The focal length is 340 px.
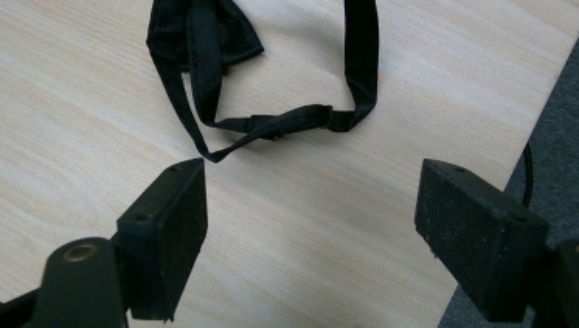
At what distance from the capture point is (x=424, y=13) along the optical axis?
0.515ft

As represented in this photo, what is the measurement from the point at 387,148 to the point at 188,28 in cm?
10.7

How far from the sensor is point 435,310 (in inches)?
5.91

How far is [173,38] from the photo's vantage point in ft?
0.51

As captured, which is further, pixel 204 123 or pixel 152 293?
pixel 204 123

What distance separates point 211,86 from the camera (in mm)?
154

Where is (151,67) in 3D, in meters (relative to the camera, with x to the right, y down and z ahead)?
(-0.070, -0.049, 0.169)

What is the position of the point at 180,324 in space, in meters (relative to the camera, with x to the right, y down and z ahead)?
(-0.052, 0.077, 0.162)

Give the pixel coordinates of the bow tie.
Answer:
(210, 44)

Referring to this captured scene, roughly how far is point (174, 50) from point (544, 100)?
0.553ft

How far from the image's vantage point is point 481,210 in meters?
0.07

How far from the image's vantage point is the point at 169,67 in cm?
15.3

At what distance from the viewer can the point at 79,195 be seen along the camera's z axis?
6.71 inches

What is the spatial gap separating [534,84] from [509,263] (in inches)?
4.63

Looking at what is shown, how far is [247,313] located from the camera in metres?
0.16

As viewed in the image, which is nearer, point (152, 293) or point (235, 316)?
point (152, 293)

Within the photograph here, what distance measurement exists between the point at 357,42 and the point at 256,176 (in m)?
0.07

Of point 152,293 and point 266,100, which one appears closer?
point 152,293
